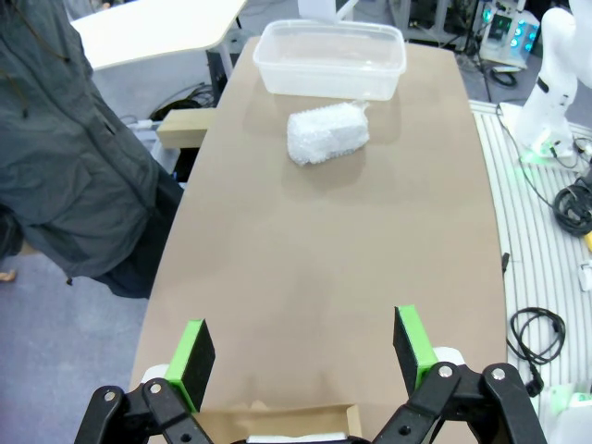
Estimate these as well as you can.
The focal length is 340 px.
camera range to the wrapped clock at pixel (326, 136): 57.8cm.
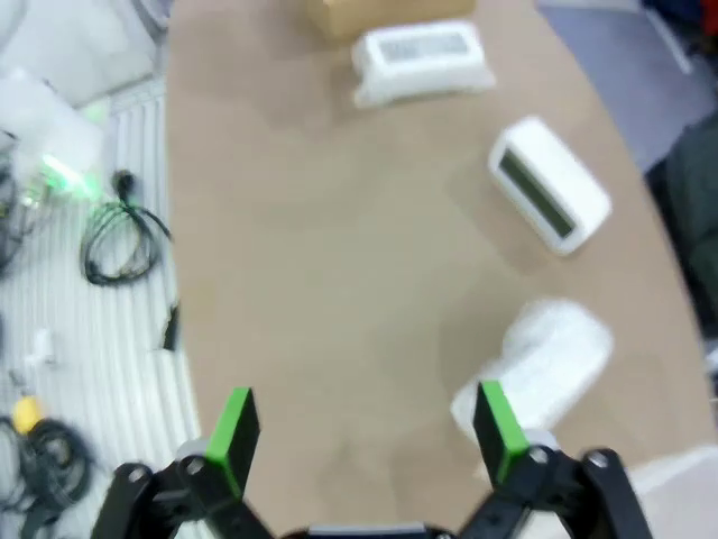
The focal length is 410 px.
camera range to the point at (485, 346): 39.7cm.
